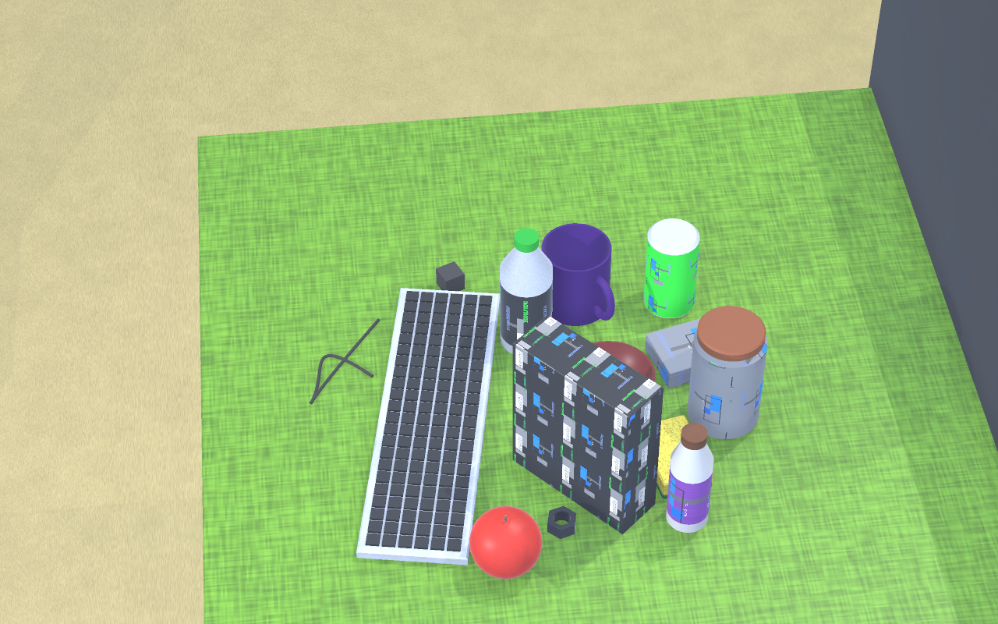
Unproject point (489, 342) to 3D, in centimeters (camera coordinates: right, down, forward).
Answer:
(-1.2, 3.8, 276.0)

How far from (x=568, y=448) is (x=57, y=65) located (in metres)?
2.299

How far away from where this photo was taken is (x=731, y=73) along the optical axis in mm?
4470

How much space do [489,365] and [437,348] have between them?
0.070 meters

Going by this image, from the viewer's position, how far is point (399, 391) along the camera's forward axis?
269.8cm

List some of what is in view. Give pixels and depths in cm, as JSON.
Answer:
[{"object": "jar", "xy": [727, 371], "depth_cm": 256.9}]

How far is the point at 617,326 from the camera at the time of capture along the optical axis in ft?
9.176

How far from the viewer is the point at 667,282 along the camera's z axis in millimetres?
2756

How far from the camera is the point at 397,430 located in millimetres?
2654

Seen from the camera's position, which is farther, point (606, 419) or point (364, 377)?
point (364, 377)

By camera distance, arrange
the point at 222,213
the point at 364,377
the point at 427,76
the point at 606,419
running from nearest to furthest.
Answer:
1. the point at 606,419
2. the point at 364,377
3. the point at 222,213
4. the point at 427,76

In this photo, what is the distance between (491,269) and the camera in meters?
2.870

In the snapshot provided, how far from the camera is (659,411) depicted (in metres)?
2.466

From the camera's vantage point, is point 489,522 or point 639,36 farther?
point 639,36

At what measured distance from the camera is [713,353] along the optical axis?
2.562 m

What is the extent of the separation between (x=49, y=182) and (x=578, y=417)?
2.047m

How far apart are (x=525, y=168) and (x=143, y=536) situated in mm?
1059

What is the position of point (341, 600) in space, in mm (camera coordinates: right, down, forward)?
(-180, 330, 2496)
